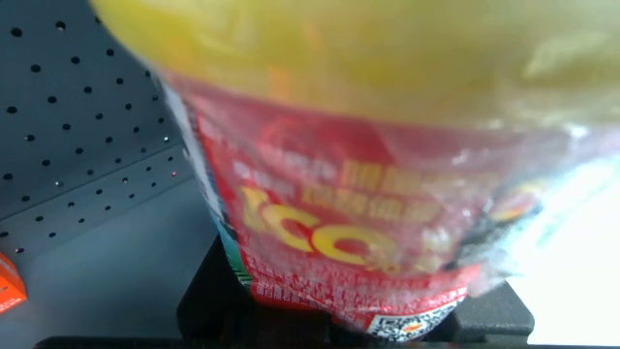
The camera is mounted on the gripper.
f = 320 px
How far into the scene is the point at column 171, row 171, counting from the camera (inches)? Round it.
14 in
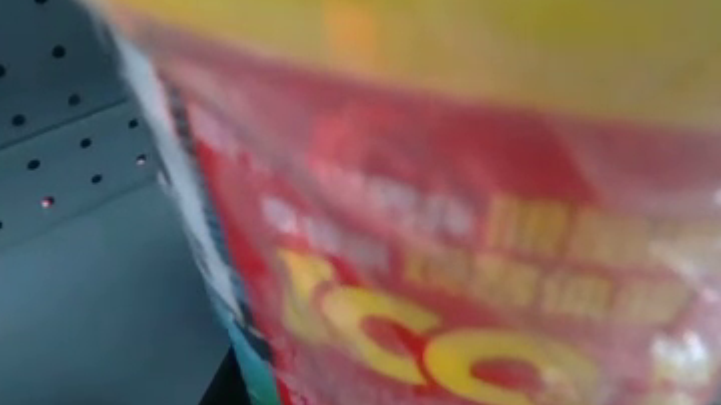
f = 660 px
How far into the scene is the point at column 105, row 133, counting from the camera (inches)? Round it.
14 in
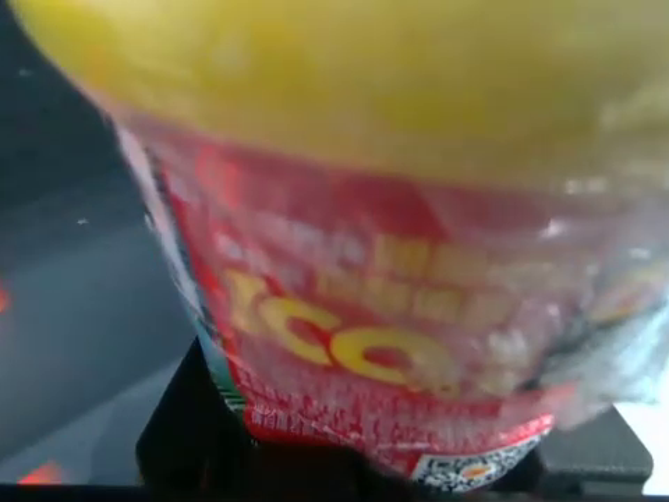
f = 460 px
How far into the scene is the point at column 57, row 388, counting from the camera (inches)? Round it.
9 in
